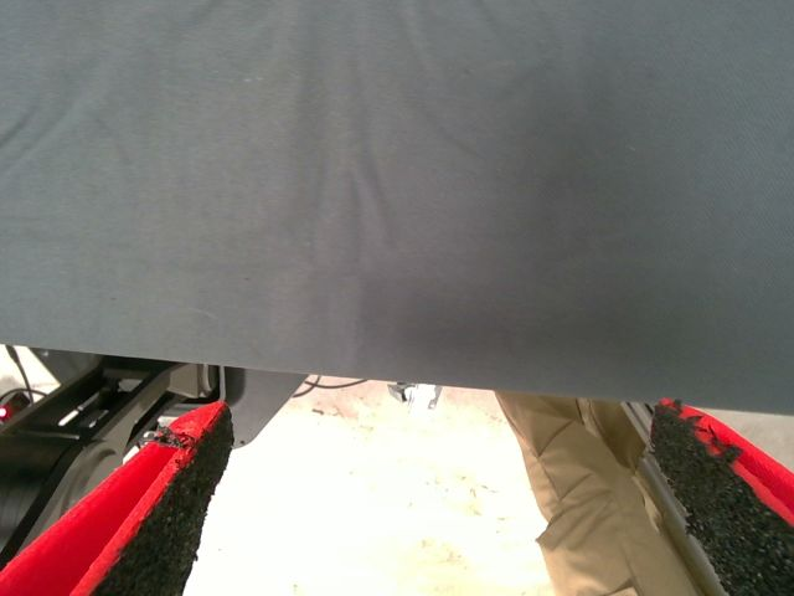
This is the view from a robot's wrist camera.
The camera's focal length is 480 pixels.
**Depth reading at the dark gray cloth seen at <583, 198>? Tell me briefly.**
The depth is 17.6 cm.

